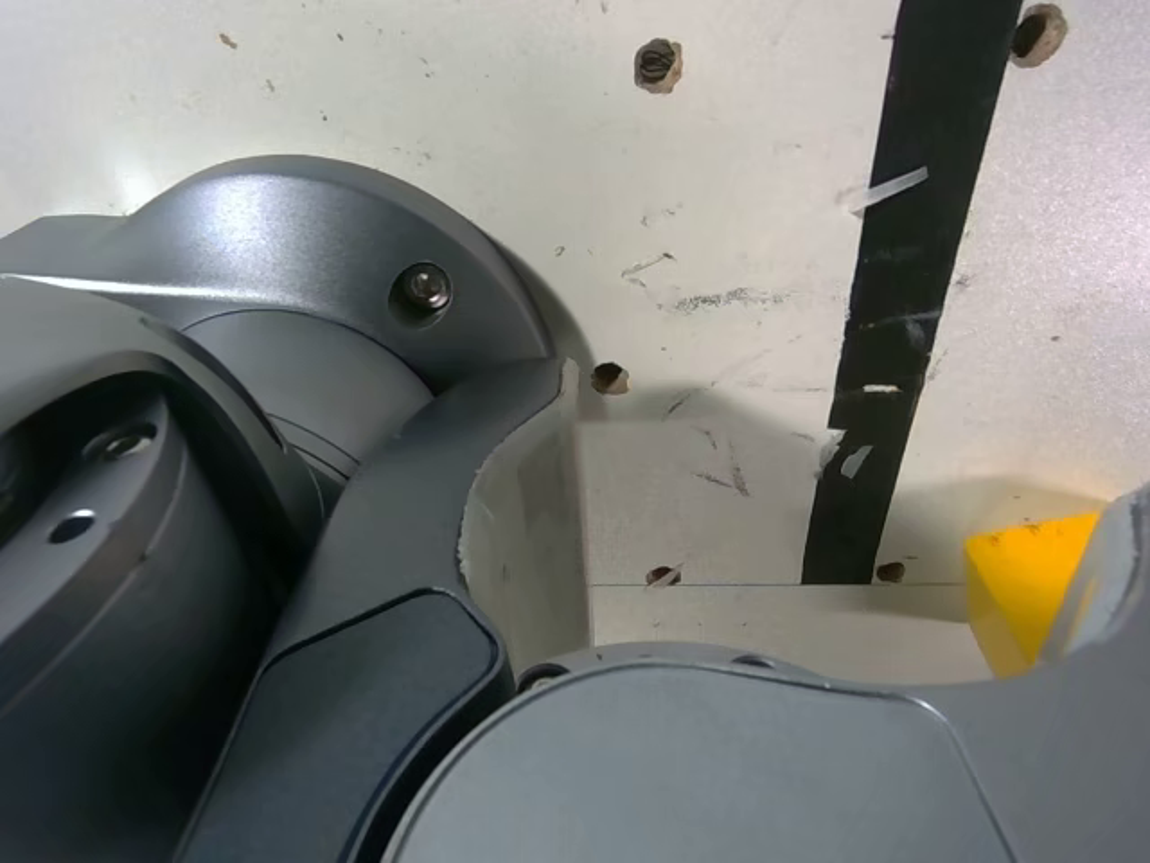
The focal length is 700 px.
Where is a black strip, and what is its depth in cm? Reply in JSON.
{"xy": [953, 44], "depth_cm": 12.2}
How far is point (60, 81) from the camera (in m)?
0.133
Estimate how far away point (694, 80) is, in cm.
12.7
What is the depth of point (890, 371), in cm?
16.2
